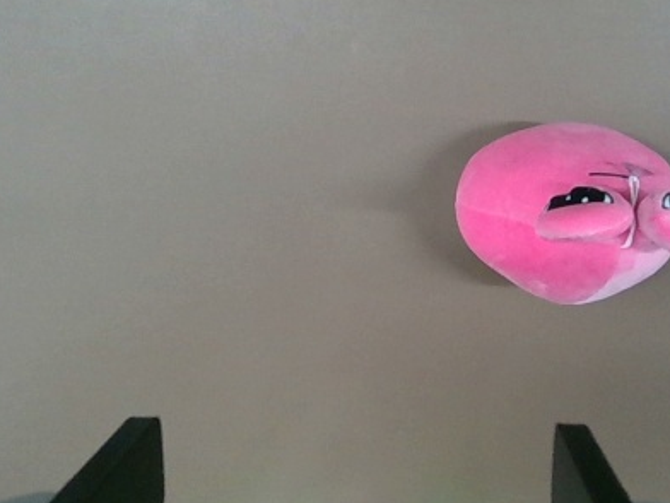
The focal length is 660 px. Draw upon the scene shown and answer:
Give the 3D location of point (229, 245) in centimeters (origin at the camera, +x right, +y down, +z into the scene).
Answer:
(-9.9, -0.7, 64.5)

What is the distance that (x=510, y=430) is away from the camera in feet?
2.194

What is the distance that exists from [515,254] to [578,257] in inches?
2.01

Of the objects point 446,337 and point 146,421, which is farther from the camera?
point 446,337

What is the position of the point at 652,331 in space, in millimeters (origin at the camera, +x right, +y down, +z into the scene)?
(308, 78, 620)

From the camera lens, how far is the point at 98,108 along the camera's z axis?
2.037ft

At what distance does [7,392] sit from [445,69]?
21.68 inches

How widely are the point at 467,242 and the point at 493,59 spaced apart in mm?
163

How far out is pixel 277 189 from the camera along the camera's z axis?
24.54 inches

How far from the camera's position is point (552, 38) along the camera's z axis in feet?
1.813

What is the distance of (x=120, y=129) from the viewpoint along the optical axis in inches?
24.58

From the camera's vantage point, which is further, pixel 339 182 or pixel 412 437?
pixel 412 437

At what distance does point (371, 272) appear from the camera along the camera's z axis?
0.637 metres

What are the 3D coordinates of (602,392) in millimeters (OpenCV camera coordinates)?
(267, 141, 645)

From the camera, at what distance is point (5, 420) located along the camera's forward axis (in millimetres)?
734

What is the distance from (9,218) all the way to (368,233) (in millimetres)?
345

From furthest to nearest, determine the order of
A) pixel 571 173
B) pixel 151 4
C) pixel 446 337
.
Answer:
pixel 446 337, pixel 151 4, pixel 571 173

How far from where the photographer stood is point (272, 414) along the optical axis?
695mm

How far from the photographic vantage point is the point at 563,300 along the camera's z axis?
52.5 cm

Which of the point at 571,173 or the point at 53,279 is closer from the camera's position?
the point at 571,173

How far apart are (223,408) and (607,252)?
421 mm

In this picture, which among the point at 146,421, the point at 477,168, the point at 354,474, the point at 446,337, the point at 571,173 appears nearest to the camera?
the point at 146,421

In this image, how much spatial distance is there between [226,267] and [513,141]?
298mm
